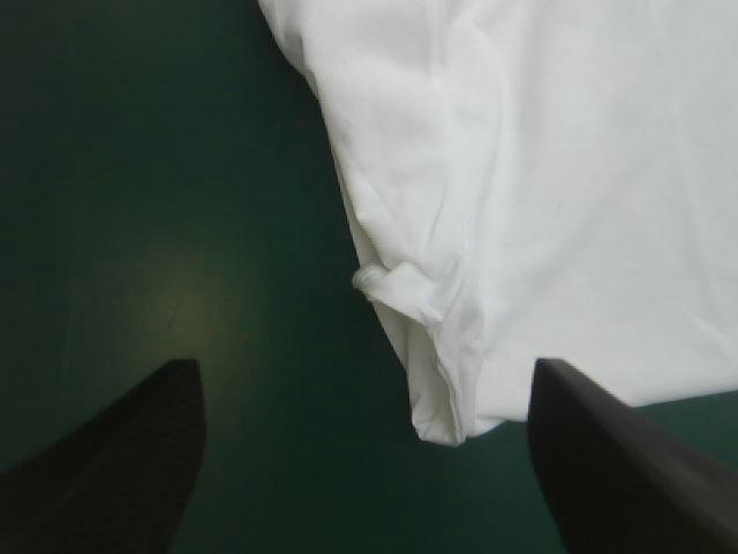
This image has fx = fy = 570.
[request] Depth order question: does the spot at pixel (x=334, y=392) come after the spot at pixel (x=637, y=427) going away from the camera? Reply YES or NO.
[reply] YES
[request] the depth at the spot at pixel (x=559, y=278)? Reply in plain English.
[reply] It's roughly 26.8 centimetres from the lens.
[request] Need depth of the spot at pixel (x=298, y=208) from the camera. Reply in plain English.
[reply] Roughly 27.8 centimetres.
